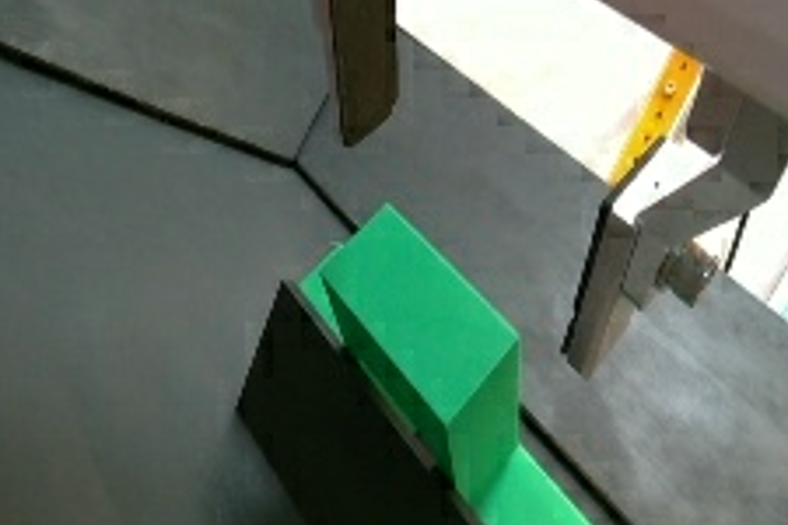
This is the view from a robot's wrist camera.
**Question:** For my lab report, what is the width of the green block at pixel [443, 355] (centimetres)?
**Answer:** 4.5 cm

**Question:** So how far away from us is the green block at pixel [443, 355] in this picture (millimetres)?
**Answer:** 159 mm

